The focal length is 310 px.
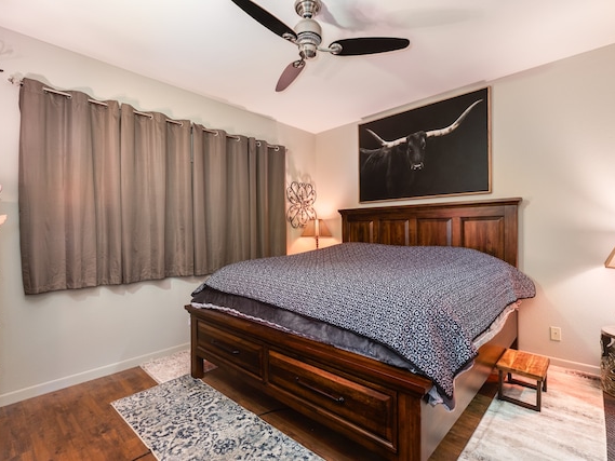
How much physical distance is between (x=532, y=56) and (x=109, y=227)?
11.9 ft

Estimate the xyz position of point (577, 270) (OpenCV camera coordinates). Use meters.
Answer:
(2.14, 0.32, 2.38)

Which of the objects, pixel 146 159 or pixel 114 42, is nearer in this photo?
pixel 114 42

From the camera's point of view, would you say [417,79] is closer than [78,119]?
No

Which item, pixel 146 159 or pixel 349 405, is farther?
pixel 146 159

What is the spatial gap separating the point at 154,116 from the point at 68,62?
64 centimetres

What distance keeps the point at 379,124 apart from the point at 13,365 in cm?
386

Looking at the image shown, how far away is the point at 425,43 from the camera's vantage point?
88.0 inches

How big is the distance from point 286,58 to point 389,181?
5.73ft

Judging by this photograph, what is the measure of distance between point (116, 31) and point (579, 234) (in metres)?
3.74

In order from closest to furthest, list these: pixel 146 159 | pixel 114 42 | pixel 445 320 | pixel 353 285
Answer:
pixel 445 320 < pixel 353 285 < pixel 114 42 < pixel 146 159

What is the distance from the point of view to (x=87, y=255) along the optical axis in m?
2.38

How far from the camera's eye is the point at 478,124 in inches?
113

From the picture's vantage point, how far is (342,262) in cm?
237

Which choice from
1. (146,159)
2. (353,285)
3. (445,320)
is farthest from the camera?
(146,159)

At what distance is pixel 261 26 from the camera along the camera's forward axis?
6.77ft

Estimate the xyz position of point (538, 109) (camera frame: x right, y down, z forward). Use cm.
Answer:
(196, -103, 256)

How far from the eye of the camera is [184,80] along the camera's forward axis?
2829 mm

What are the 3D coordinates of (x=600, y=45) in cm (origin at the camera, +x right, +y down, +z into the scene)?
(220, -139, 226)

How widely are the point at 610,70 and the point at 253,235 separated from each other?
3.34m

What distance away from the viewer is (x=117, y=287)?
259 centimetres

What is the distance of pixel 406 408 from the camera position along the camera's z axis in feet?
3.99

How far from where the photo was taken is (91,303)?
246 centimetres
